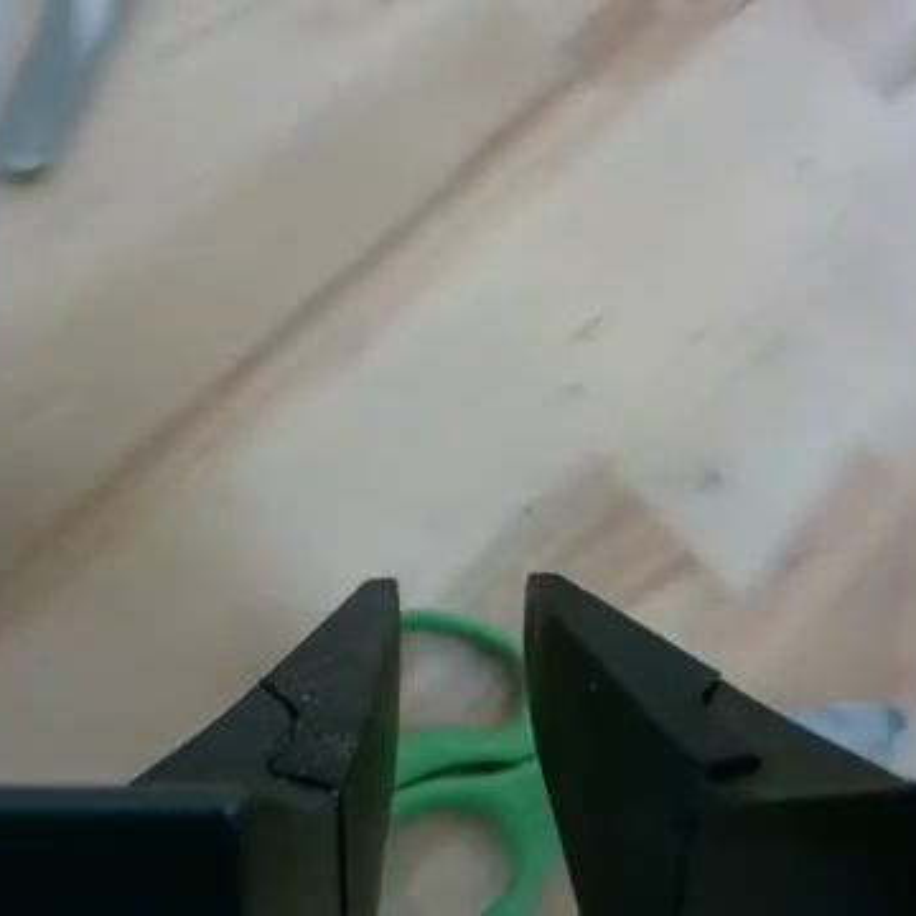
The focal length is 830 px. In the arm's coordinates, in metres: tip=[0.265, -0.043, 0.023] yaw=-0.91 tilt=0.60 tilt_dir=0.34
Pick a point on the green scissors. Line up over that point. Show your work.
Green scissors: at (466, 767)
Going straight down, the gripper lands at: (397, 620)
Gap right in the picture ≈ 0.011 m
Gap up in the picture ≈ -0.025 m
Picture right, in the arm's axes = (cos(yaw), sin(yaw)) = (cos(-0.91), sin(-0.91)) = (0.614, -0.790)
Picture up, in the arm's axes = (-sin(yaw), cos(yaw)) = (0.790, 0.614)
Move = gap right × picture right + gap up × picture up = 0.011 × (0.614, -0.790) + (-0.025) × (0.790, 0.614) = (-0.013, -0.024) m
Goal = tip + move = (0.265, -0.043) + (-0.013, -0.024) = (0.252, -0.067) m
Length of the move = √((-0.013)² + (-0.024)²) = 0.027 m
Lined up before the move (within 0.02 m)? 0.027 ≥ 0.02, so no
